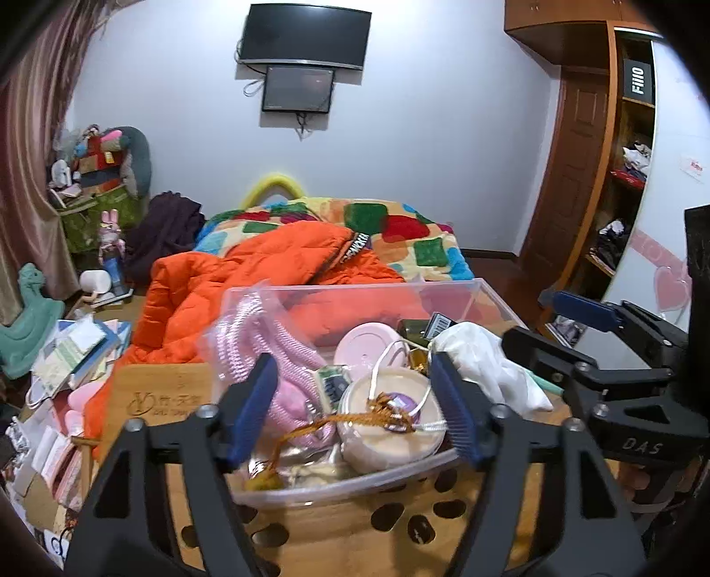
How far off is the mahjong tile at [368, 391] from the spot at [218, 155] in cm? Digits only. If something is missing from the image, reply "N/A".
N/A
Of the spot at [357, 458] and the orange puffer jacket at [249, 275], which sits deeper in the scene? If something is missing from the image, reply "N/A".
orange puffer jacket at [249, 275]
